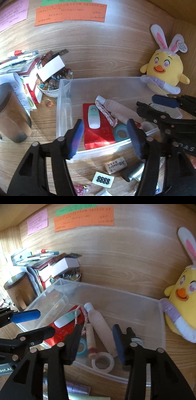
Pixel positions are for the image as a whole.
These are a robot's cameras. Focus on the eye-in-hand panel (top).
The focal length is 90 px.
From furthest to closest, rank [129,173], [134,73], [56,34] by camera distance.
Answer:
[134,73], [56,34], [129,173]

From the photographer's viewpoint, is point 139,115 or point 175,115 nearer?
point 139,115

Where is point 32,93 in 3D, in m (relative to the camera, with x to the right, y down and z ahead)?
(-0.167, -0.010, 0.191)

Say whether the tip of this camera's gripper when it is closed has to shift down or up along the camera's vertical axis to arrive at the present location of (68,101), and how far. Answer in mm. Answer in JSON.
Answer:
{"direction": "up", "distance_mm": 26}

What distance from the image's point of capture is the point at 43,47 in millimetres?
209

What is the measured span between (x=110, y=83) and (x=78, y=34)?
6.83 inches

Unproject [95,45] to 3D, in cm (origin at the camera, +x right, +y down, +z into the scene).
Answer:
(-1.0, -16.4, 25.6)

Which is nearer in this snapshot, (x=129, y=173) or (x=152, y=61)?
(x=129, y=173)

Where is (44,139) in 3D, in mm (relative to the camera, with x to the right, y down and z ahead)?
(-121, 90, 166)

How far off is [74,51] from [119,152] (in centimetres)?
29.3

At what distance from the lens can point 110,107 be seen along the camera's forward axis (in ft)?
0.750

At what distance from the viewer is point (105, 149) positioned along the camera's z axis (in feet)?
0.335

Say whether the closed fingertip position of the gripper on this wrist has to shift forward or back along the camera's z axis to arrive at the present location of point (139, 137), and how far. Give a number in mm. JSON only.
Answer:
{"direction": "back", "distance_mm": 55}

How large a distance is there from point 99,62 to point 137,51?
0.156 metres

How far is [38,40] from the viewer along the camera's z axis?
0.622 feet

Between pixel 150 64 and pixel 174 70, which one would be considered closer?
pixel 174 70

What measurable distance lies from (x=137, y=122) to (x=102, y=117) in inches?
3.32

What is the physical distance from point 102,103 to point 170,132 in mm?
176

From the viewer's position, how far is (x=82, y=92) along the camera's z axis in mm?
230

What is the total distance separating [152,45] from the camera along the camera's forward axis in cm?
28.8

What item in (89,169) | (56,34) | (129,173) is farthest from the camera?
(56,34)

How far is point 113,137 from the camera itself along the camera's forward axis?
15.7cm

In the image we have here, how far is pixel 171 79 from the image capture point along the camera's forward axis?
22.8cm

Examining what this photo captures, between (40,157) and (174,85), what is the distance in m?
0.372

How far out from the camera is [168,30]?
23.2cm

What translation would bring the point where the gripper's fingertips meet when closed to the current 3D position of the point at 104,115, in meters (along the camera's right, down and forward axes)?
(0.003, 0.004, 0.074)

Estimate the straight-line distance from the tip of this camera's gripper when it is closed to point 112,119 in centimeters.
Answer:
7.2
